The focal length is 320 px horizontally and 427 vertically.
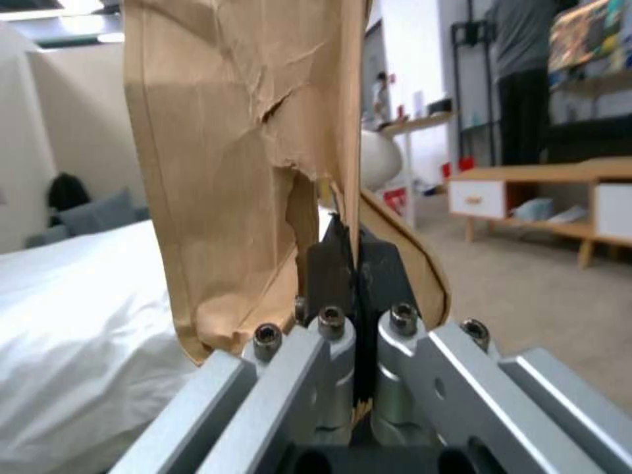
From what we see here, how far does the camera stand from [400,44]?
14.054ft

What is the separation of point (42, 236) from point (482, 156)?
4652 millimetres

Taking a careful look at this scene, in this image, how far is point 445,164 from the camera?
11.513 ft

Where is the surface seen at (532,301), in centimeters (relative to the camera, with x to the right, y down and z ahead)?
(97.6, 21.4, 144.1)

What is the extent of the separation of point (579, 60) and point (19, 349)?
3496mm

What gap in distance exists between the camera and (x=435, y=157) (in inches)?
145.60

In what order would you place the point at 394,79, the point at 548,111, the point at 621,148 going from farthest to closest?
the point at 394,79 → the point at 548,111 → the point at 621,148

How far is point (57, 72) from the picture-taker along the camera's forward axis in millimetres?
3220

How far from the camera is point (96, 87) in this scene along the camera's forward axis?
328.8 centimetres

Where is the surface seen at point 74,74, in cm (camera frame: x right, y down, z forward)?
(-248.7, -126.5, 324.7)

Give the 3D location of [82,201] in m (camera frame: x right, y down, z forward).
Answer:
(-2.397, -0.285, 3.236)

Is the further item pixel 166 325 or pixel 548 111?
pixel 548 111

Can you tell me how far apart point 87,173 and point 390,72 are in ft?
12.83

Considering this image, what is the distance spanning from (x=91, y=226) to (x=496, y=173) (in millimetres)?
3366

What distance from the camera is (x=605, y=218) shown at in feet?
4.77

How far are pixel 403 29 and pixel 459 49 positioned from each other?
0.79 m

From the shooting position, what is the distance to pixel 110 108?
3.32 m

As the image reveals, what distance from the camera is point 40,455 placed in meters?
0.52

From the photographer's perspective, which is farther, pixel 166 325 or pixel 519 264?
pixel 519 264

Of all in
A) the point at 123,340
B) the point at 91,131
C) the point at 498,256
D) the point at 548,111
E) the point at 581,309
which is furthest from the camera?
the point at 91,131

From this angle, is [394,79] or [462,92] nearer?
[462,92]

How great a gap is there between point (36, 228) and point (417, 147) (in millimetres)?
4060

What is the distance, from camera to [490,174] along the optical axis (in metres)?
2.03
